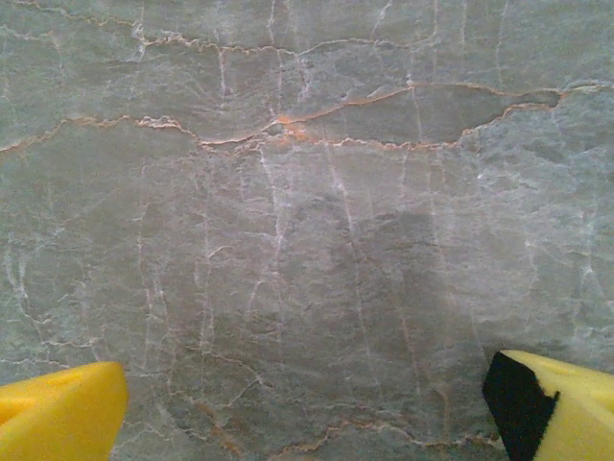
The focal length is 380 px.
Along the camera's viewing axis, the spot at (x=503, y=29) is 99 mm out.
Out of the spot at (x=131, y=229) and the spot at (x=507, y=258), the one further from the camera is the spot at (x=131, y=229).
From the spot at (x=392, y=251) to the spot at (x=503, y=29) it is 65 mm.
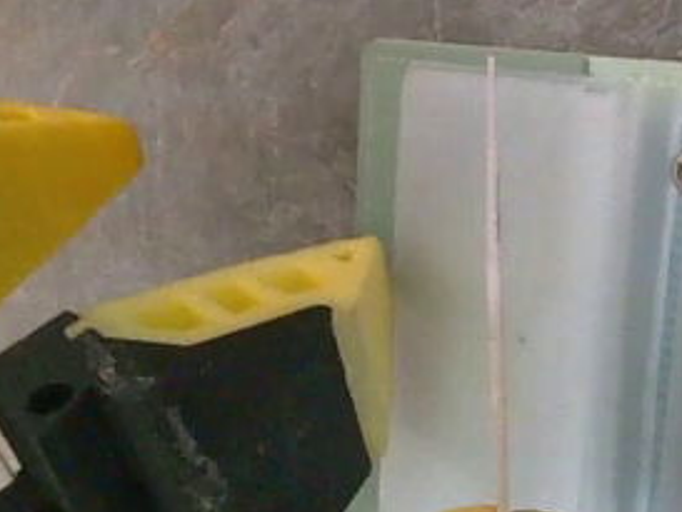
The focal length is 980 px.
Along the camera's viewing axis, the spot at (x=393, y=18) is 206 mm out.
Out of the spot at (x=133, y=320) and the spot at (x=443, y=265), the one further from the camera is the spot at (x=443, y=265).
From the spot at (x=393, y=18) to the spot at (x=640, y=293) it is 89 mm.
